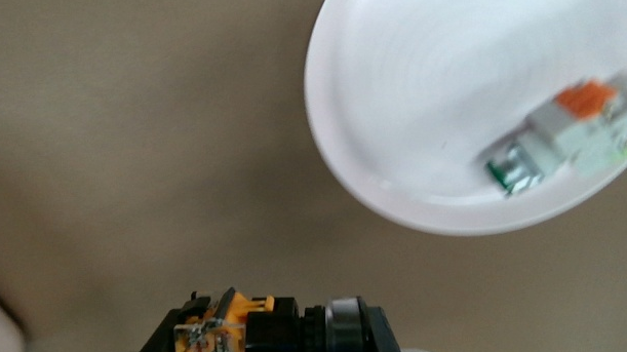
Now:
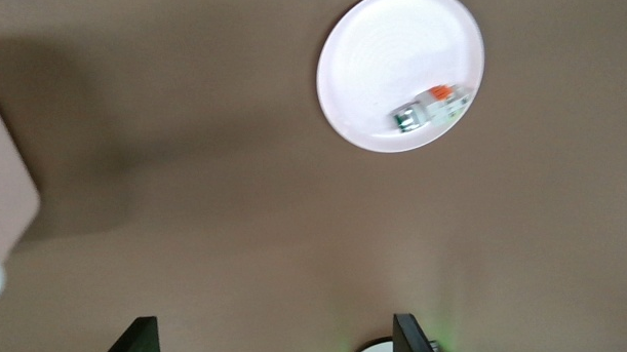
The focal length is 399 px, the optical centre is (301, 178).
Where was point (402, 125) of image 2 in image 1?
[506, 182]
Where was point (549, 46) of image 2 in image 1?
out of view
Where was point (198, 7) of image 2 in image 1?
[101, 51]
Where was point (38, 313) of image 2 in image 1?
out of view
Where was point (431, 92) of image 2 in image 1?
[561, 104]
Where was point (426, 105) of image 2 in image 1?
[553, 134]
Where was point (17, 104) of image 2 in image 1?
out of view
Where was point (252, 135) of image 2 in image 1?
[245, 228]
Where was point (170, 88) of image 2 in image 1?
[110, 178]
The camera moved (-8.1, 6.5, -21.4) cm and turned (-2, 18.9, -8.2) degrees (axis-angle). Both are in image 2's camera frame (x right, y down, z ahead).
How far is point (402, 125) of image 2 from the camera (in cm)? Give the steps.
In image 1: (506, 182)
Lens distortion: small
Corrected for the turn = (506, 182) rotated by (2, -18.9, 8.2) degrees = (358, 186)
Disparity in y = 186 − 125 = 61 px
Pixels from centre = 186 − 178 = 8 px
Depth = (focal length × move down − pixels from centre × move ahead) ÷ disparity = (399 × 6.5 − 8 × (-21.4)) ÷ 61 = (2593.5 − (-171.2)) ÷ 61 = 2764.7 ÷ 61 = 45.3 cm
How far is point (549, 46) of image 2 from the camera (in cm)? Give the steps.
In image 1: out of view, so can't triangulate
Depth by eye ≈ 45.2 cm
